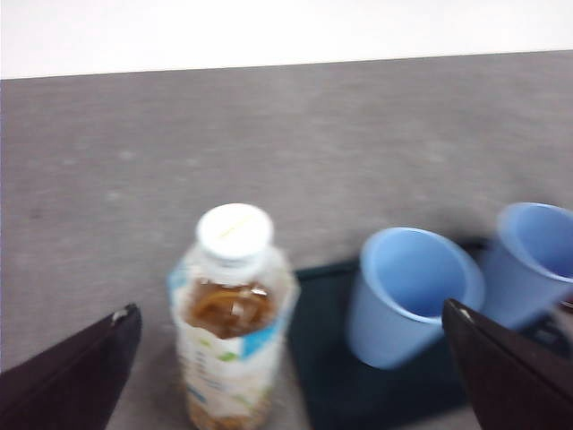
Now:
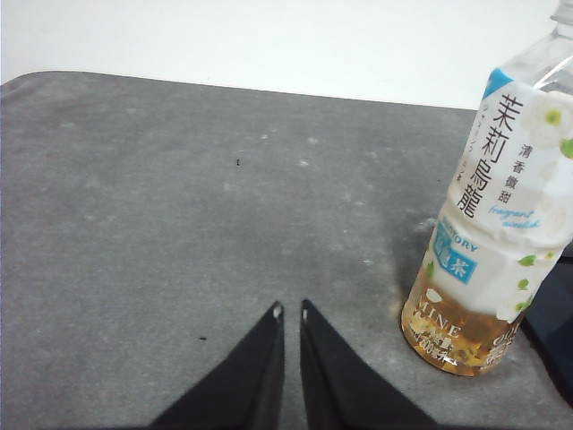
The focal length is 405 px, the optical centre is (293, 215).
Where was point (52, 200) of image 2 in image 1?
out of view
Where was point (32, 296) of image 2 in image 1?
out of view
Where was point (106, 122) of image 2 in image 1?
out of view
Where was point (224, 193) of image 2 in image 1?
[21, 268]
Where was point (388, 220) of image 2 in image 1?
hidden
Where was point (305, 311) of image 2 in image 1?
on the gripper
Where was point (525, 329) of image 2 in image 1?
[294, 368]
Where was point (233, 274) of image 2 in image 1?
hidden
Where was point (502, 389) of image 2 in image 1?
out of view
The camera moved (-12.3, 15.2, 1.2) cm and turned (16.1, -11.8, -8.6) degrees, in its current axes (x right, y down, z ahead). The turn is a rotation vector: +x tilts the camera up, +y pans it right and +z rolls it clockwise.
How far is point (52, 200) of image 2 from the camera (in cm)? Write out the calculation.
In image 1: out of view, so can't triangulate
Estimated depth ≈ 36.2 cm
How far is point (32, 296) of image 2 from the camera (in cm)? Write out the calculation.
In image 1: out of view, so can't triangulate
Estimated depth ≈ 27.0 cm
